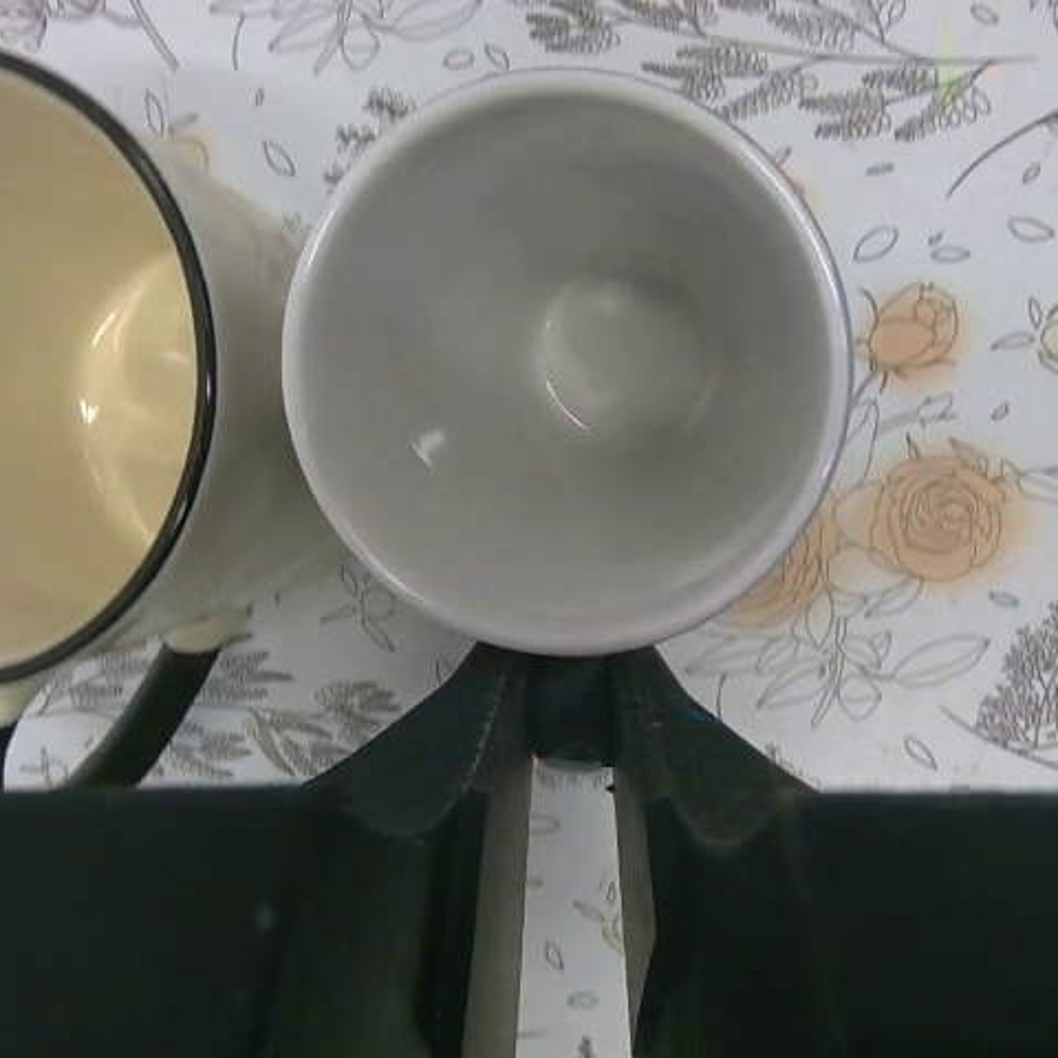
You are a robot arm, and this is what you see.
Looking through the camera, the mug seen at <567, 362> is about 15 cm away.
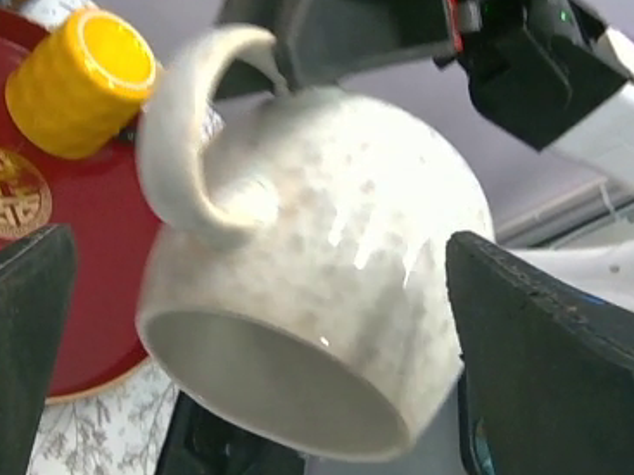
Looking through the camera, the yellow mug is about 47 cm away.
